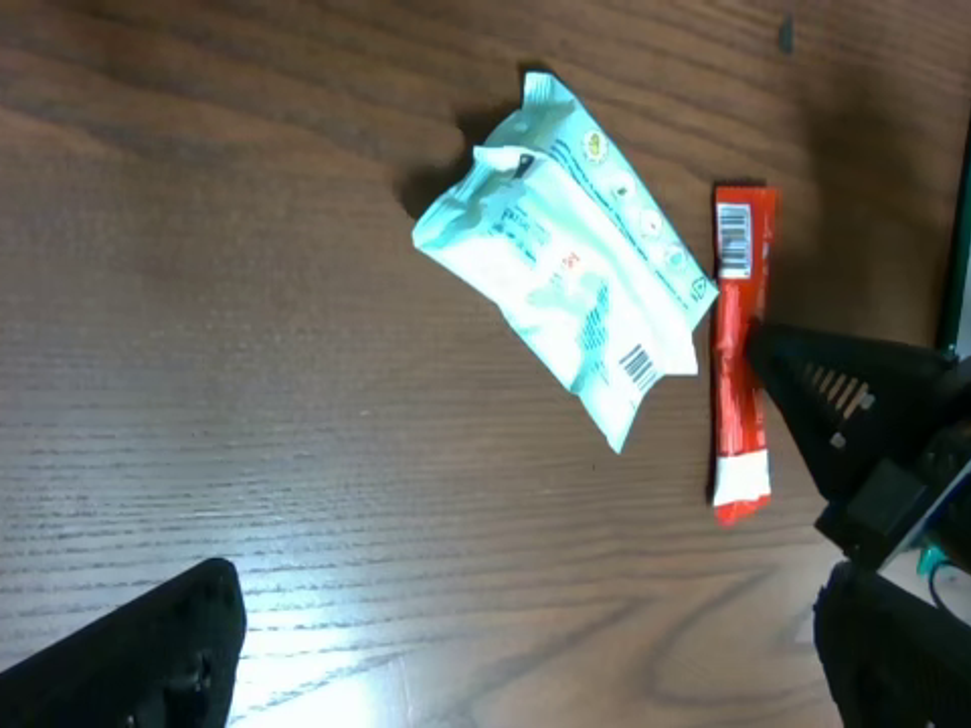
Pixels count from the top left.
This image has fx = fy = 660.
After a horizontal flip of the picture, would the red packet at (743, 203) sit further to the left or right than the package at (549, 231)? left
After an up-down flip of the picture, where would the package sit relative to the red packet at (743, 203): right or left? left
